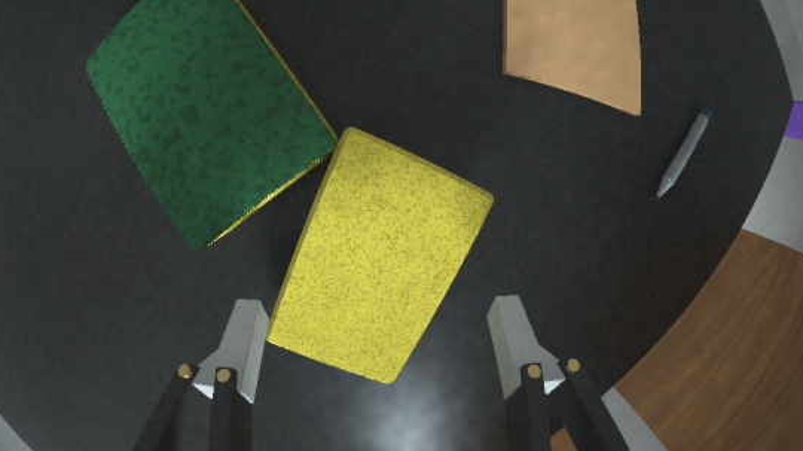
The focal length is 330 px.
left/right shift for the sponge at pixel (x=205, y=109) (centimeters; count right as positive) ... -6.1
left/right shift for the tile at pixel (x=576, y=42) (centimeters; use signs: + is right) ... 10.0
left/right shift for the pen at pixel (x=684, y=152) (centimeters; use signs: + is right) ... 19.4
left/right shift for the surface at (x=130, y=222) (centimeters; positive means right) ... -13.5
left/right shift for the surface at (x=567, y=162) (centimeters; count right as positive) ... 9.7
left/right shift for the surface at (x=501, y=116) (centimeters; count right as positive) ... 5.8
